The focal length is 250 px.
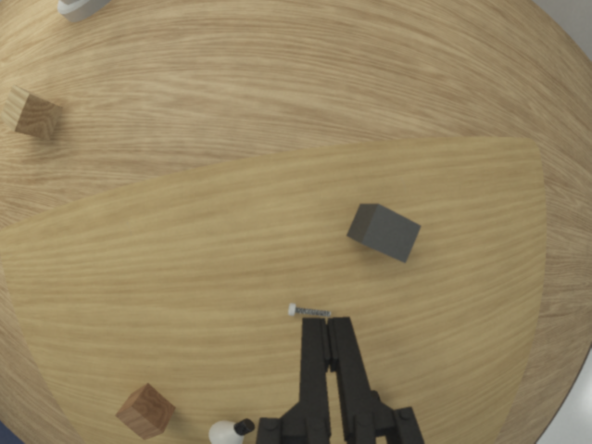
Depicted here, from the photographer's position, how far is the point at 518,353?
0.559 ft

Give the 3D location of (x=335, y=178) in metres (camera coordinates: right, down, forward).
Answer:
(0.024, -0.026, 0.148)

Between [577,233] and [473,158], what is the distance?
21.7 cm

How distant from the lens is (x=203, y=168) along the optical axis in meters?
0.143

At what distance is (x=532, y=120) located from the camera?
0.504 feet

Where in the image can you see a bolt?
(307,310)

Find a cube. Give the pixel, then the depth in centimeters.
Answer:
(146, 412), 12.7 centimeters

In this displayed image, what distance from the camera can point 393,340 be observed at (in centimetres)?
15.8

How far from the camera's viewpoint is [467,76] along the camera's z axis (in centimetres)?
14.8

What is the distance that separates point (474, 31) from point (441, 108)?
11.4cm

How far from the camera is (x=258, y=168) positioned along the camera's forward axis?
0.476 feet

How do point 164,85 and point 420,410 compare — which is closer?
point 164,85

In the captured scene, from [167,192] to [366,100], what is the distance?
13.9 cm

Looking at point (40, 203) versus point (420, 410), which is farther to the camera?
point (420, 410)

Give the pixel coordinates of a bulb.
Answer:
[230,431]

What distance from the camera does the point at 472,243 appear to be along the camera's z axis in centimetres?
15.6

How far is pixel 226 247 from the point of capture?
148 millimetres

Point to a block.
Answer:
(384,231)

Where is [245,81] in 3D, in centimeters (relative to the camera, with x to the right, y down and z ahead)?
(-3.2, -8.9, 14.2)

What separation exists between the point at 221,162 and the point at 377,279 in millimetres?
121
